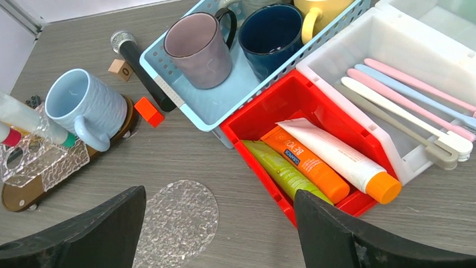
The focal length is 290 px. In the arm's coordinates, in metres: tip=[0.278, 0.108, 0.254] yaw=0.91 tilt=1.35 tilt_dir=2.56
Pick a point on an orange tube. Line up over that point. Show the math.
Orange tube: pixel (277, 139)
Where the gripper would land: (290, 257)
Gap right in the image ≈ 0.001 m
Gap up in the image ≈ 0.155 m
Image right, in the arm's axes = (cos(yaw), sin(yaw)) = (cos(0.91), sin(0.91)) = (0.614, 0.790)
Image up, in the arm's axes = (-sin(yaw), cos(yaw)) = (-0.790, 0.614)
Move = gap right × image right + gap up × image up = 0.001 × (0.614, 0.790) + 0.155 × (-0.790, 0.614) = (-0.122, 0.096) m
Target = tip + move = (0.278, 0.108) + (-0.122, 0.096) = (0.156, 0.204) m
Distance to move = √((-0.122)² + 0.096²) = 0.155 m
Lined up to begin with (within 0.02 m)? 0.155 ≥ 0.02, so no
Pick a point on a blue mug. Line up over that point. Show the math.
Blue mug: pixel (84, 105)
Where the gripper would land: (290, 257)
Gap right in the image ≈ -0.264 m
Gap up in the image ≈ 0.213 m
Image right, in the arm's axes = (cos(yaw), sin(yaw)) = (cos(0.91), sin(0.91)) = (0.614, 0.790)
Image up, in the arm's axes = (-sin(yaw), cos(yaw)) = (-0.790, 0.614)
Move = gap right × image right + gap up × image up = -0.264 × (0.614, 0.790) + 0.213 × (-0.790, 0.614) = (-0.330, -0.078) m
Target = tip + move = (0.278, 0.108) + (-0.330, -0.078) = (-0.052, 0.030) m
Distance to move = √((-0.330)² + (-0.078)²) = 0.339 m
Lined up to begin with (within 0.02 m)? 0.339 ≥ 0.02, so no
